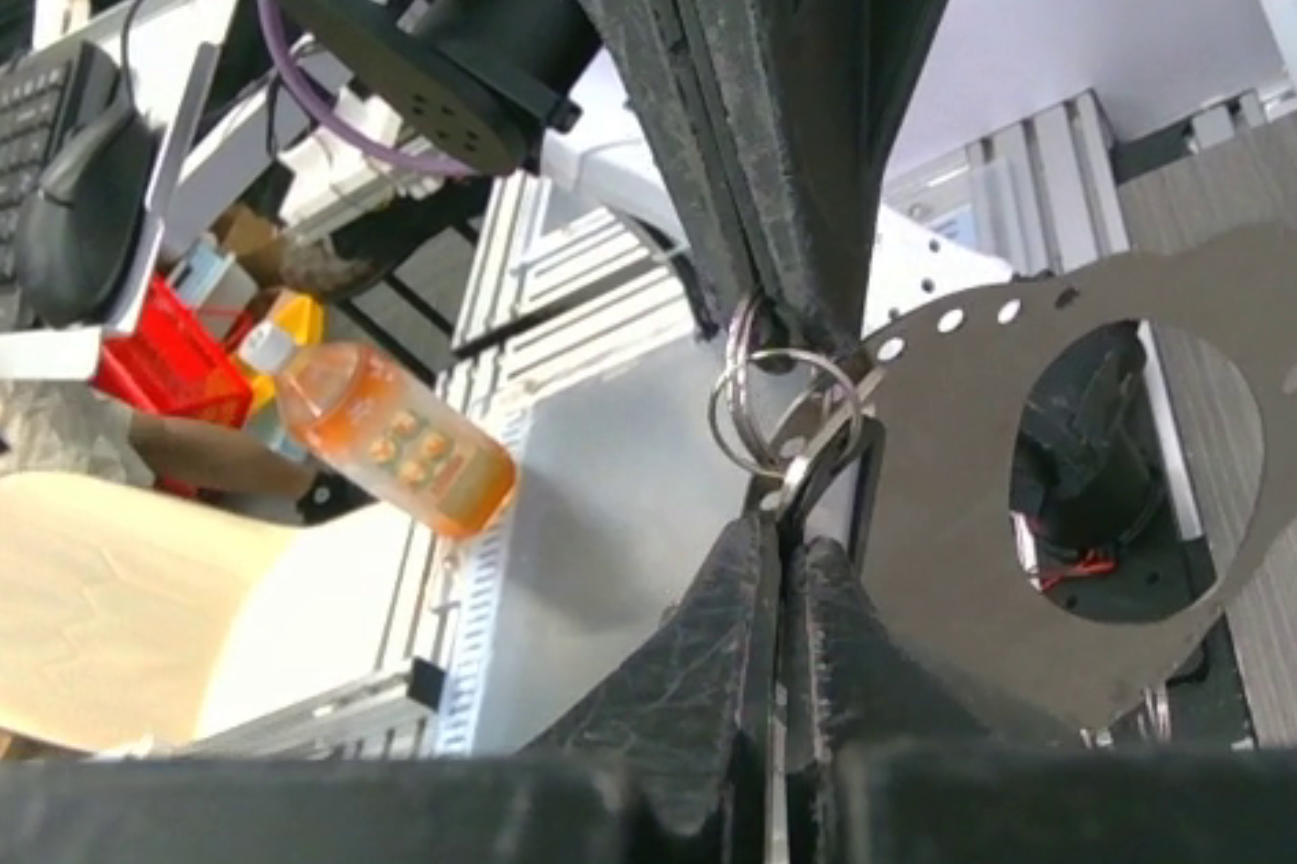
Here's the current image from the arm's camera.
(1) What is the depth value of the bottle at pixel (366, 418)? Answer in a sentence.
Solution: From the lens, the bottle at pixel (366, 418) is about 769 mm away.
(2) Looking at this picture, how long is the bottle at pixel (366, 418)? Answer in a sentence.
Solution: Lengthwise, the bottle at pixel (366, 418) comes in at around 204 mm.
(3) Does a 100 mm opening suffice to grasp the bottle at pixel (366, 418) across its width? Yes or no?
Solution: Yes.
